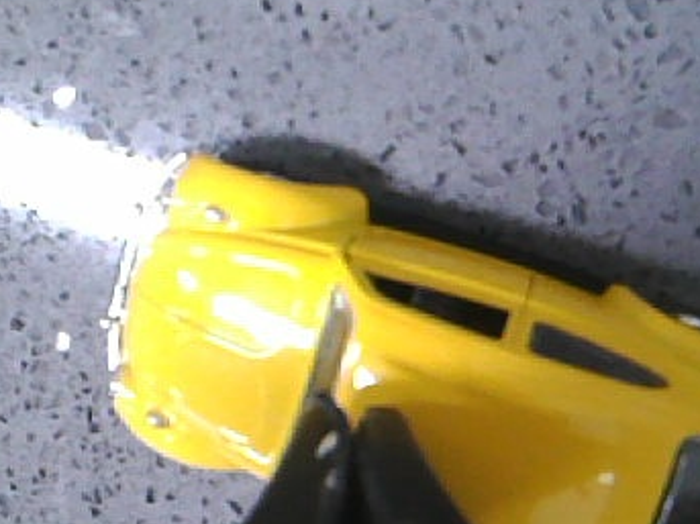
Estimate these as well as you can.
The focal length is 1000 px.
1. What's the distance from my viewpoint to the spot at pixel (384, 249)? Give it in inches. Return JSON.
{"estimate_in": 5.3}
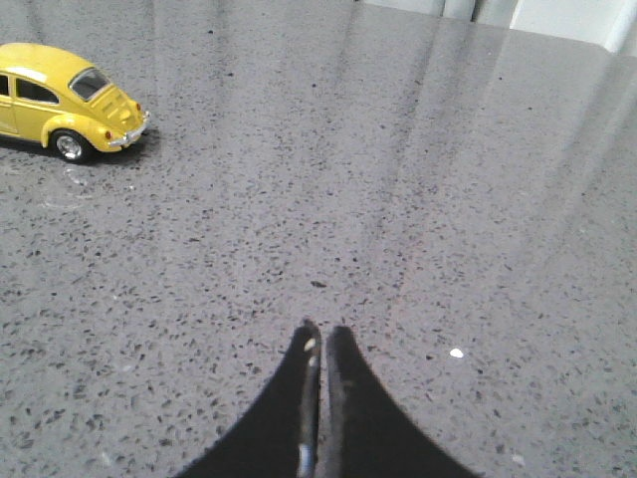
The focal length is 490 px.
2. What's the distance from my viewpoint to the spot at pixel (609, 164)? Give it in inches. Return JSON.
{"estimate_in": 14.1}
